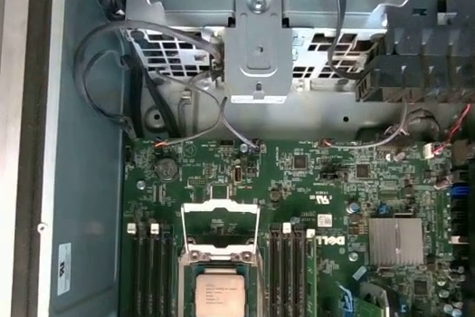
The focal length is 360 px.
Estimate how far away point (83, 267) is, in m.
0.250
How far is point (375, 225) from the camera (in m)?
0.322
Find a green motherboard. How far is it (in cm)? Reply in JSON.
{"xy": [349, 283], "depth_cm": 32.6}
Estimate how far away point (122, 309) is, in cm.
32.3
